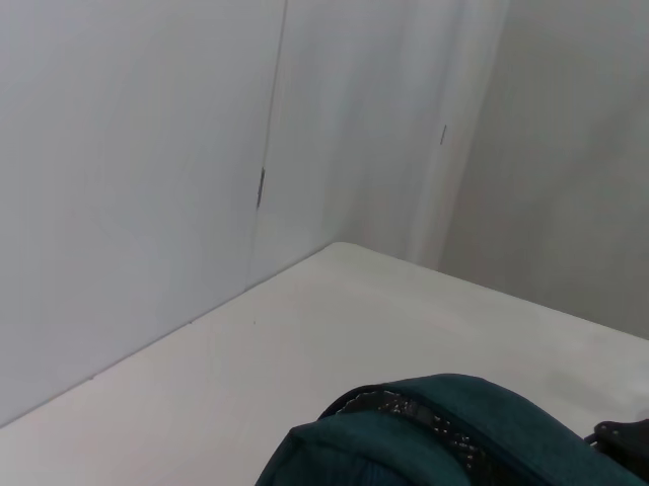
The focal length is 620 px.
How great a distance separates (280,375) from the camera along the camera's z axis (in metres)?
0.563

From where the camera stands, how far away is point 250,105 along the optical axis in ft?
1.853

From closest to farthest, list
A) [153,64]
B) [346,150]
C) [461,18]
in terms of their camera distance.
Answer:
[153,64] < [346,150] < [461,18]

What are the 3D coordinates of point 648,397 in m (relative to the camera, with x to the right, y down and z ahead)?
(0.348, 0.161, 0.658)

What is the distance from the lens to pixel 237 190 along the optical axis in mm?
599

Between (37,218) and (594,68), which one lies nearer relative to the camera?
(37,218)

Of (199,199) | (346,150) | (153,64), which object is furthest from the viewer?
(346,150)

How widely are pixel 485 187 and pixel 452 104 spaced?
353mm

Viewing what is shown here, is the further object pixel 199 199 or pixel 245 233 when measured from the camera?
pixel 245 233

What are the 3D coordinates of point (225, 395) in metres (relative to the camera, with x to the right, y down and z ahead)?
(-0.077, 0.126, 0.519)

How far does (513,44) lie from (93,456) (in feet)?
4.148

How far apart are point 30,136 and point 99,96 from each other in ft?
0.184

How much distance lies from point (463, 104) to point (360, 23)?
0.614 m

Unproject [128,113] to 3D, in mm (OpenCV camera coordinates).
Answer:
(-132, -92, 431)

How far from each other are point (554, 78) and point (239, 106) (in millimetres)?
1038

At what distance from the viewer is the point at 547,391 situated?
631 millimetres

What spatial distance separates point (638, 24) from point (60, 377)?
1.319 metres

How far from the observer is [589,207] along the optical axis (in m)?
1.419

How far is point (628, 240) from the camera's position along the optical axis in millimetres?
1414

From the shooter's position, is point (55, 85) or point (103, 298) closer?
point (55, 85)

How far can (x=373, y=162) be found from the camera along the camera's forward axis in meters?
0.907

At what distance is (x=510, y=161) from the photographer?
1.446 meters

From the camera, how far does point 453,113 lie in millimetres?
1217
